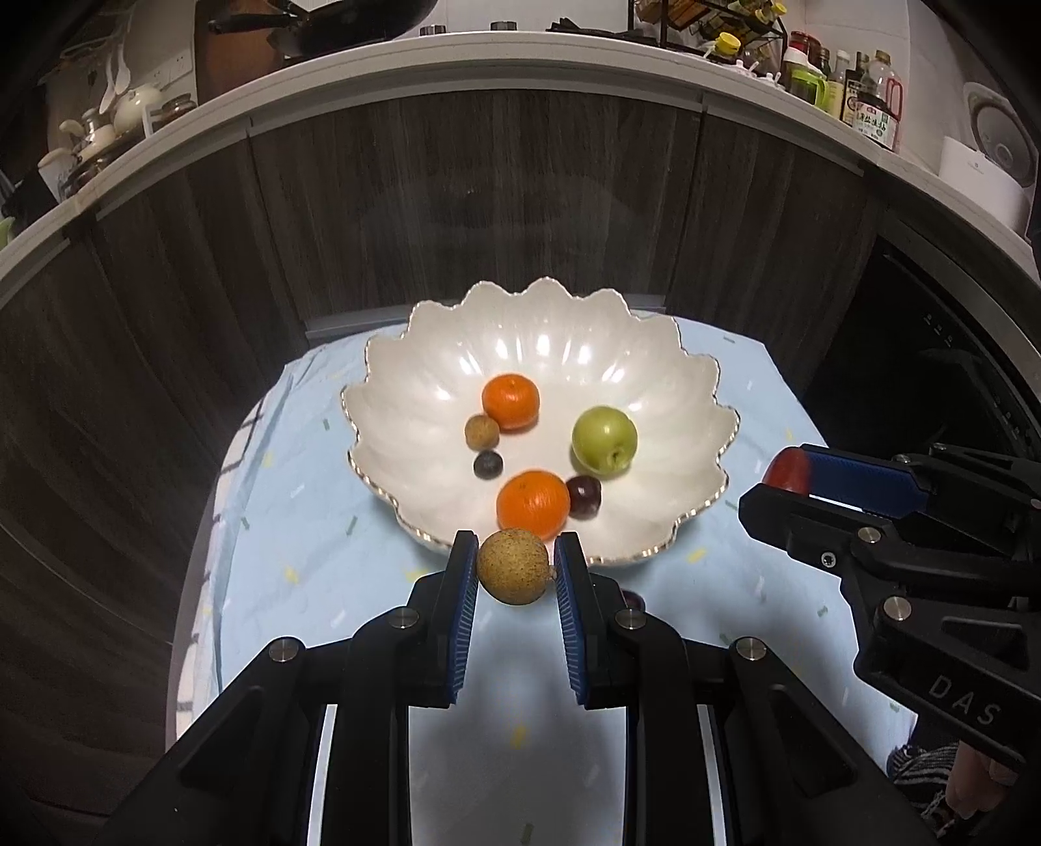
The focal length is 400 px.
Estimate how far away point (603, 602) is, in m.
0.09
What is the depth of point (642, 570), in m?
0.25
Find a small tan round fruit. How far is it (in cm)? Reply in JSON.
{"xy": [514, 574], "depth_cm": 10.5}
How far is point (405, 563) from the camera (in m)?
0.25
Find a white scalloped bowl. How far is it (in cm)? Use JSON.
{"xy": [587, 351], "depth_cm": 36.4}
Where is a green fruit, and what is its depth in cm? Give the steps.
Position in the image: (602, 436)
Endpoints: (589, 470), (619, 410)
Size in pixels = √((619 − 589)² + (470 − 410)²) = 67 px
True size ≈ 4.7 cm
Depth = focal length × true size / size in pixels = 400 × 4.7 / 67 = 28.1 cm
